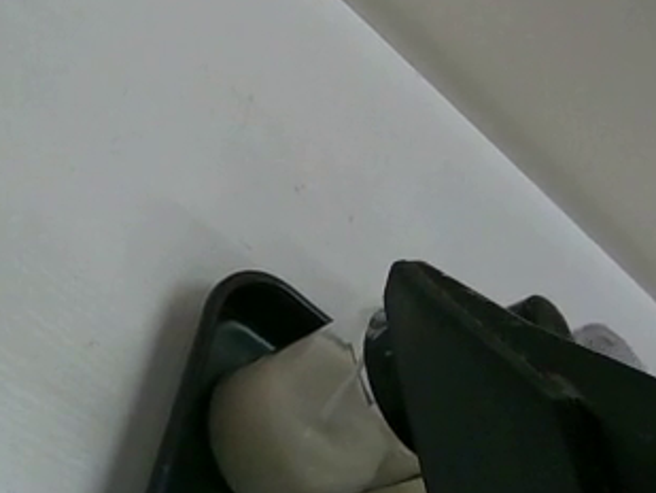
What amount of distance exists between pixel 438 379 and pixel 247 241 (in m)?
0.30

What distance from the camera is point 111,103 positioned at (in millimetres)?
384

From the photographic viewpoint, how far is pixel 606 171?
2.460 feet

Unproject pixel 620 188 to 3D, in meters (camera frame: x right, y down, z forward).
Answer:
(0.246, -0.052, 0.760)

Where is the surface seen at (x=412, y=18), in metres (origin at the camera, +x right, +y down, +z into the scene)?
(0.064, -0.178, 0.655)

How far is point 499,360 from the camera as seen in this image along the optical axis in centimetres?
10.3

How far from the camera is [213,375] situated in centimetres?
36.2

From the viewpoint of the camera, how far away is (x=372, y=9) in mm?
639

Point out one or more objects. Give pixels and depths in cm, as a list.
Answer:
- cream jar (306, 421): 31.5 cm

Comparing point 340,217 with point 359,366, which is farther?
point 340,217

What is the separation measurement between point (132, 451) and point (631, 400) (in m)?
0.26

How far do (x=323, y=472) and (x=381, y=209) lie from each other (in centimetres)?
23.7

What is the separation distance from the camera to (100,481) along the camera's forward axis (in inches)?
11.84

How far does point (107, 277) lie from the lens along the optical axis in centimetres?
34.0

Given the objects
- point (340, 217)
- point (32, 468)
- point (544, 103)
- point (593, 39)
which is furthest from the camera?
point (544, 103)

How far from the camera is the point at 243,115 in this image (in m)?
0.46

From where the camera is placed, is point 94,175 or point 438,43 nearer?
point 94,175

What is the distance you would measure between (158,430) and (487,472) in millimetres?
242
